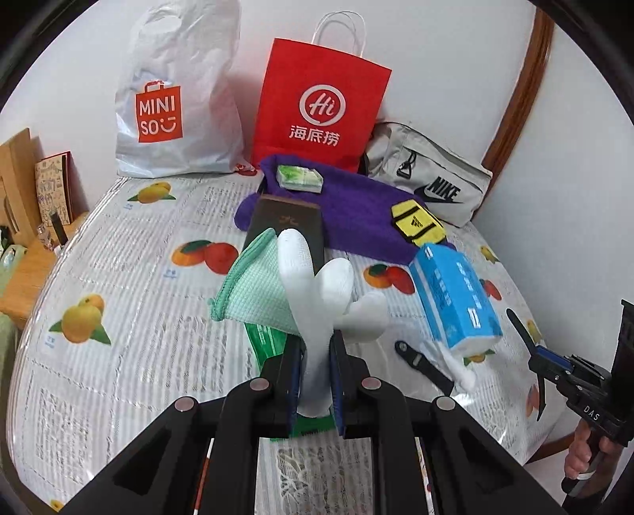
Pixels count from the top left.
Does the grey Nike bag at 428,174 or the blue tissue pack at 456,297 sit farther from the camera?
the grey Nike bag
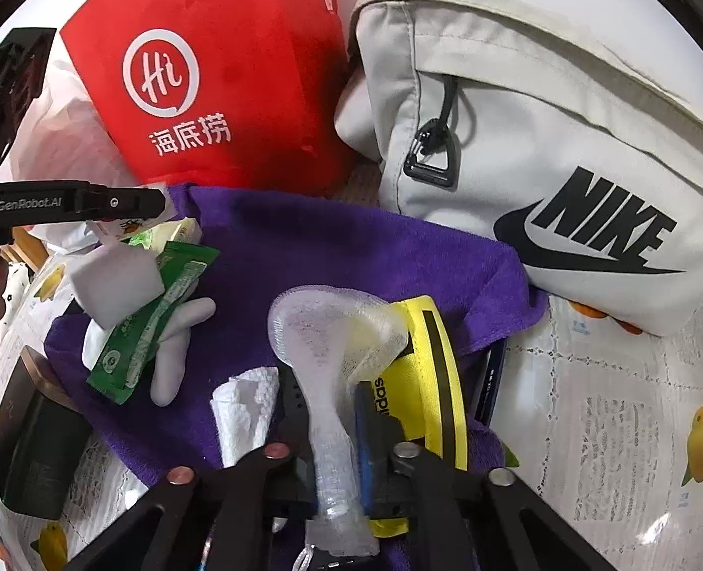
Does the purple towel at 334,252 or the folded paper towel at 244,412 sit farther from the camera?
the purple towel
